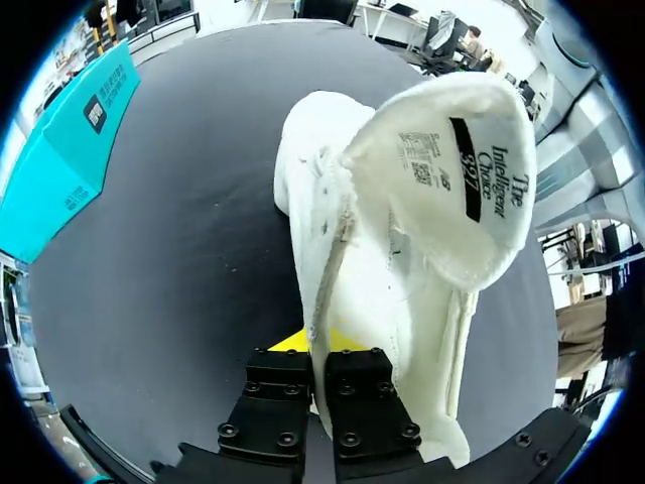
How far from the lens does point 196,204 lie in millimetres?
175

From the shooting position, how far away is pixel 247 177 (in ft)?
0.62

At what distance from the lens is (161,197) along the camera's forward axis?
0.17 meters

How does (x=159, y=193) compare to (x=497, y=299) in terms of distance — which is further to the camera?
(x=497, y=299)

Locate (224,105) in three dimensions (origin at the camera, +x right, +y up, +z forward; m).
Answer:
(-0.130, 0.191, 0.219)

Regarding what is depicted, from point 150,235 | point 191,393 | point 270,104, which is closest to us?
point 191,393

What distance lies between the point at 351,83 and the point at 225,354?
0.40 meters

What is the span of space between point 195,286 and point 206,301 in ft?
0.05

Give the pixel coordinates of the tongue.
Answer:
(454, 171)

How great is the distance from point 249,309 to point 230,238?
62mm

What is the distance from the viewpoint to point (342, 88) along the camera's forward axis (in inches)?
10.29

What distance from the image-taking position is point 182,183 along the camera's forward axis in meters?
0.18

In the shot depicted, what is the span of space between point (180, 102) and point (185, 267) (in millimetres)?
264

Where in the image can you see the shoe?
(383,292)

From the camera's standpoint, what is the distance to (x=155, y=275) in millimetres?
150

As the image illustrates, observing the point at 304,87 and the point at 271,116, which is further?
the point at 304,87

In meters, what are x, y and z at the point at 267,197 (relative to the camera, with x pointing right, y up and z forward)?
(-0.049, 0.046, 0.188)

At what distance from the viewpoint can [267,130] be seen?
8.35 inches

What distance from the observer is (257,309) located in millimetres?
159
